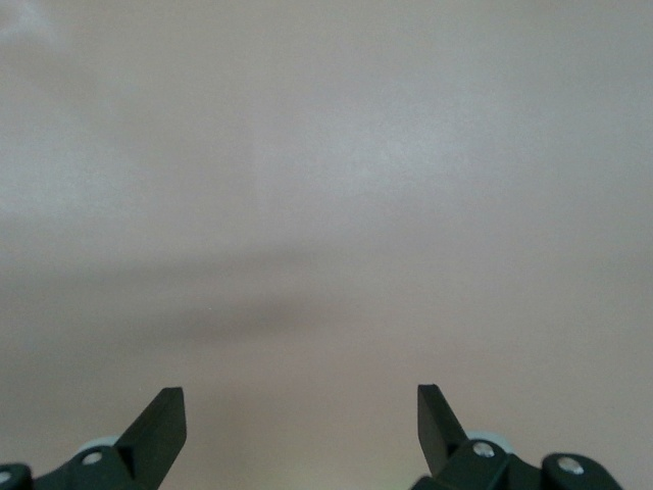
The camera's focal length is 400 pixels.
Seen from the camera, the surface at x=41, y=360 lies at a depth of 0.653 metres.
Going straight from the surface at x=283, y=383 to the surface at x=321, y=135 covers 0.409 metres.
Relative to the camera, the surface at x=498, y=75 sits at a depth of 0.597 metres.
The depth of the surface at x=593, y=340 is 0.650 metres.
From where the picture was taken, the surface at x=283, y=383 is about 0.660 metres away.
From where the picture was taken, the surface at x=321, y=135 is about 0.608 metres away.
